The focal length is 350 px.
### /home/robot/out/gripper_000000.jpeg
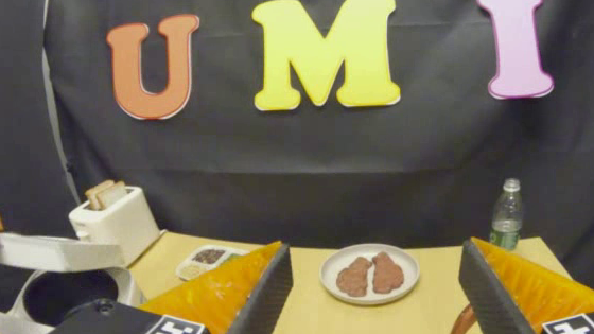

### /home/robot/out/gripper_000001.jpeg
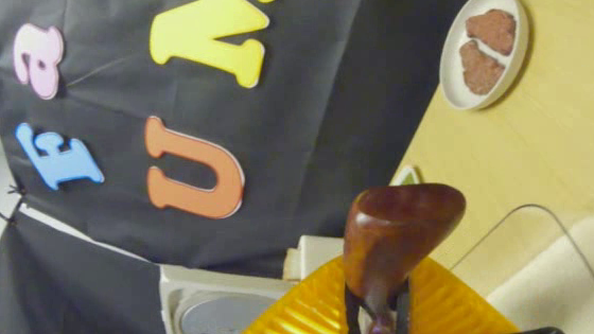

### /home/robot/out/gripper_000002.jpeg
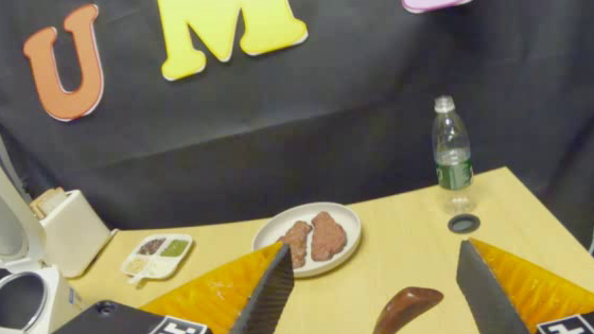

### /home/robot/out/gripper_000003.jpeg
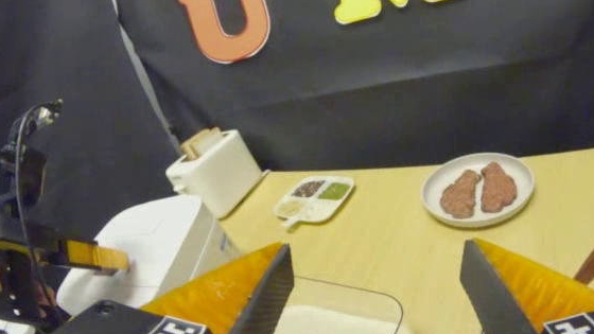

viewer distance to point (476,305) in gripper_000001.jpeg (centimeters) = 9.1
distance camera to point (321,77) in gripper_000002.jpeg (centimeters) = 69.3
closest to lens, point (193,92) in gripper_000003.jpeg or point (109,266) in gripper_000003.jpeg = point (109,266) in gripper_000003.jpeg
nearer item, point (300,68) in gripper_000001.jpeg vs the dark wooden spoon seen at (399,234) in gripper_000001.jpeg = dark wooden spoon seen at (399,234) in gripper_000001.jpeg
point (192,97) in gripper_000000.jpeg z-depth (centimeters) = 85.7
